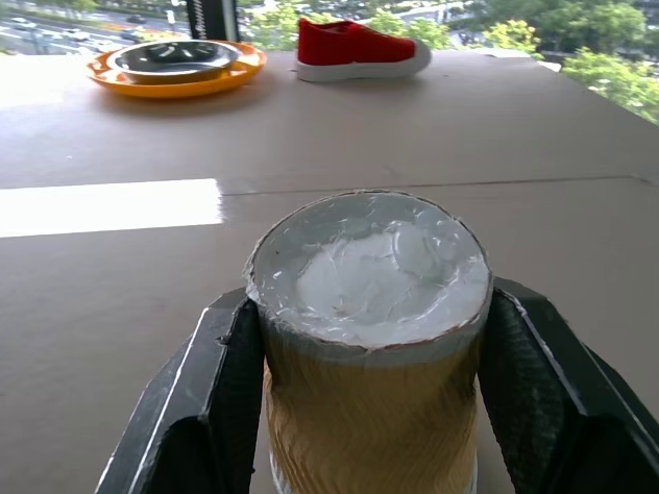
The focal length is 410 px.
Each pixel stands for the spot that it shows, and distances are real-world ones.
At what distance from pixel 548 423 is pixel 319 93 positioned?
1.430ft

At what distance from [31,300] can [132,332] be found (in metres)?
0.058

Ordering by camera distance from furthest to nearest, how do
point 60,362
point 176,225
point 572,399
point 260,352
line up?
1. point 176,225
2. point 60,362
3. point 260,352
4. point 572,399

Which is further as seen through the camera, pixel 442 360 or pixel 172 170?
pixel 172 170

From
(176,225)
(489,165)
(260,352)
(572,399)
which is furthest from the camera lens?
(489,165)

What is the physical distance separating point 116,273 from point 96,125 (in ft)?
0.731

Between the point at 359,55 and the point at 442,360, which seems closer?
the point at 442,360

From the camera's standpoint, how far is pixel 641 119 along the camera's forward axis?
0.404 m

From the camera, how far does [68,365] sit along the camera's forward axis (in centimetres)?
16.0

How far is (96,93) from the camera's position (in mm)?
432

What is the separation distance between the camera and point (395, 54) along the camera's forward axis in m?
0.498

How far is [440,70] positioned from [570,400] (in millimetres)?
549

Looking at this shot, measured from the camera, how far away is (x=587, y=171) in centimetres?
30.8

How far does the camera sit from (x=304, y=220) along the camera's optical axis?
103 millimetres

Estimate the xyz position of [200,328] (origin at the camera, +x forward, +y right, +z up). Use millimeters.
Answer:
(76, -24, -15)

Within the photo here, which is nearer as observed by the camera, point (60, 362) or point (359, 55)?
point (60, 362)

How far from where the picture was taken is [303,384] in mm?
80

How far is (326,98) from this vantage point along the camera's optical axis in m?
0.439

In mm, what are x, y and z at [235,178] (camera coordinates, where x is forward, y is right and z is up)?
(288, -65, 47)

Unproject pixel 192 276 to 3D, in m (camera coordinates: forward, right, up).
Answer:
(0.204, -0.067, -0.015)

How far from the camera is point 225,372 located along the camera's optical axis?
0.222 ft

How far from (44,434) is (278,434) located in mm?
96

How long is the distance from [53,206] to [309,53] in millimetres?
329
